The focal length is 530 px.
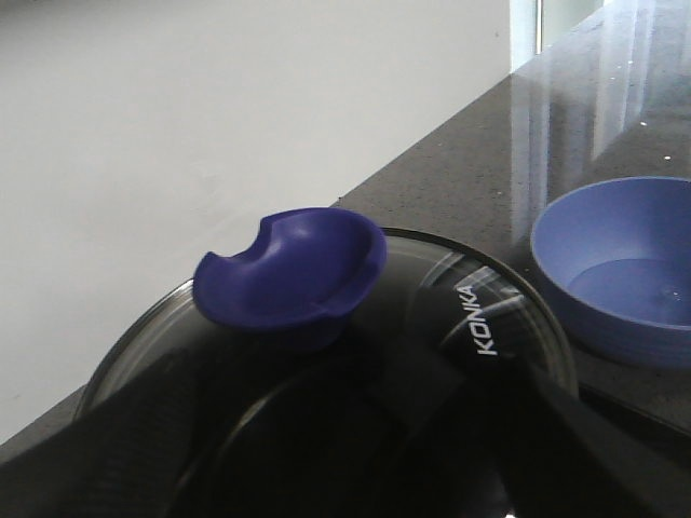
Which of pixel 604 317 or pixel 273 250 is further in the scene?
pixel 604 317

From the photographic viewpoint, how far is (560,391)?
3.78 inches

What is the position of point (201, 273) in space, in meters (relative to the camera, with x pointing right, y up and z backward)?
(-0.045, -0.011, -0.166)

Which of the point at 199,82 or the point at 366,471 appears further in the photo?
the point at 199,82

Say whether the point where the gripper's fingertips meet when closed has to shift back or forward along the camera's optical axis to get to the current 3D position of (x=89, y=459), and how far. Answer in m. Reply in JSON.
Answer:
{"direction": "back", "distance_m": 0.047}

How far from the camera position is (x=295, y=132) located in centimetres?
49.4

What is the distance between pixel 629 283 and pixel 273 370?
0.29 metres

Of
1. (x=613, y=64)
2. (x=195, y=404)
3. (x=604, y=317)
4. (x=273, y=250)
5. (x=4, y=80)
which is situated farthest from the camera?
(x=613, y=64)

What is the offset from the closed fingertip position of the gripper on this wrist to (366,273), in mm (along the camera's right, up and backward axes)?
(6, 22, -42)

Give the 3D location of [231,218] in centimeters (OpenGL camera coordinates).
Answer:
(-10.1, 1.7, -47.1)

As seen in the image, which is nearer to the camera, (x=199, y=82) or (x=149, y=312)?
(x=149, y=312)

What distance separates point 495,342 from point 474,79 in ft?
1.91

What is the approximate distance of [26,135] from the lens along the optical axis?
1.098 ft

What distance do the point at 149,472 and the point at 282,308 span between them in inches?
3.16

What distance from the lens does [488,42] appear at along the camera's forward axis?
68.5 cm

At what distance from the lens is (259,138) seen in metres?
0.47

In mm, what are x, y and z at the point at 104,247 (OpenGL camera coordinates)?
(-177, -8, -393)

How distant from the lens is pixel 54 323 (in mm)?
382

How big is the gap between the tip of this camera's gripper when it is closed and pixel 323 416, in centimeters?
5.6

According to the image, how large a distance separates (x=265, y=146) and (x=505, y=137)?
0.29 m

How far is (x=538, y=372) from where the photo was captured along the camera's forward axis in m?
0.10

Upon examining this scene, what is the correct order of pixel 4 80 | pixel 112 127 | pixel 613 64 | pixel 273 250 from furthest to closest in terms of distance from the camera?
pixel 613 64 → pixel 112 127 → pixel 4 80 → pixel 273 250

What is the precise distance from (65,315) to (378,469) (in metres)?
0.32

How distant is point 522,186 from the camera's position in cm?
52.0

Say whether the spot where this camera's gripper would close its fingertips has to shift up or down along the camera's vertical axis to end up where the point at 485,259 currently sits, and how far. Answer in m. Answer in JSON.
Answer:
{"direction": "up", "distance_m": 0.024}

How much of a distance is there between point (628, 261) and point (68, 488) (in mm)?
402

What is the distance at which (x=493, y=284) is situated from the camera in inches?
7.88
